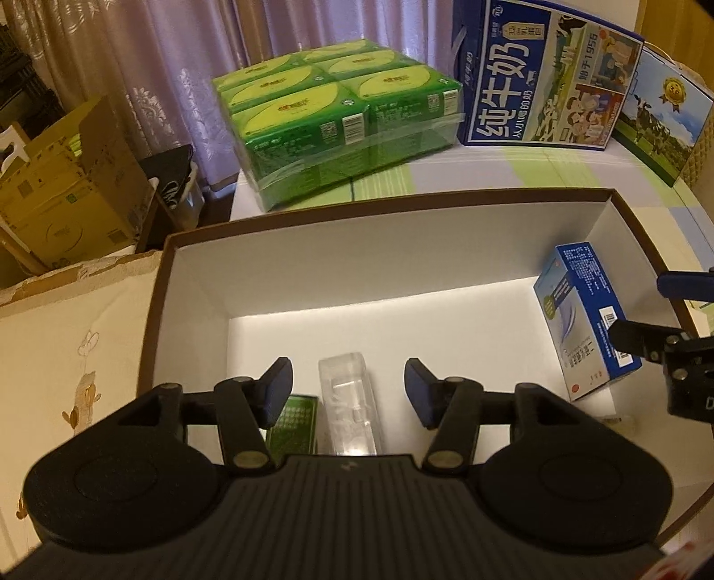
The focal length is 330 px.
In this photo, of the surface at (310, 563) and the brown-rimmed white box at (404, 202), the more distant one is the brown-rimmed white box at (404, 202).
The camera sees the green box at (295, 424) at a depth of 18.5 cm.
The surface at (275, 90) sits 34.4 cm from the camera.
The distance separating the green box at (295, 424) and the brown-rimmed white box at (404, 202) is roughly 15.2 cm.
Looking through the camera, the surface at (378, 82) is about 33.8 cm away.
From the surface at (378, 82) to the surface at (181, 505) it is 40.7 cm.
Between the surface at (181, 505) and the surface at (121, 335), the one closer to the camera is the surface at (181, 505).
